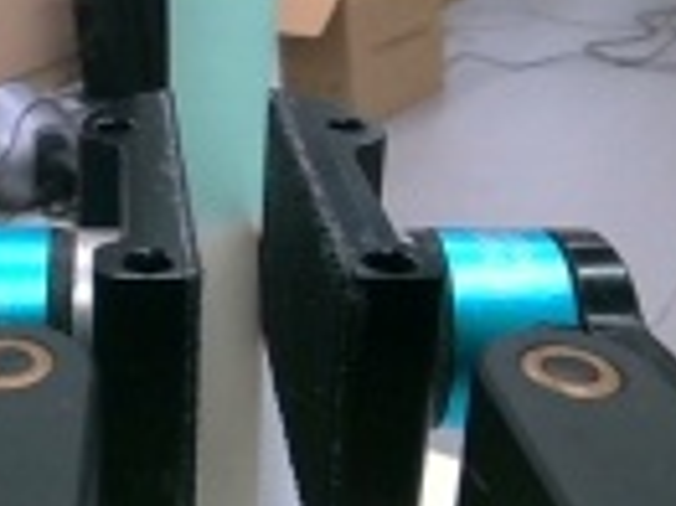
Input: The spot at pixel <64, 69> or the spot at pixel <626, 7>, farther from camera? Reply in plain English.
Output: The spot at pixel <626, 7> is more distant.
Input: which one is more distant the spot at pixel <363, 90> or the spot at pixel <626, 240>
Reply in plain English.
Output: Farther: the spot at pixel <363, 90>
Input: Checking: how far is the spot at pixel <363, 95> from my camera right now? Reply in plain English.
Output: Somewhere near 9.6ft.
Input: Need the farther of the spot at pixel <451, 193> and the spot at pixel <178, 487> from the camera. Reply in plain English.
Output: The spot at pixel <451, 193>.
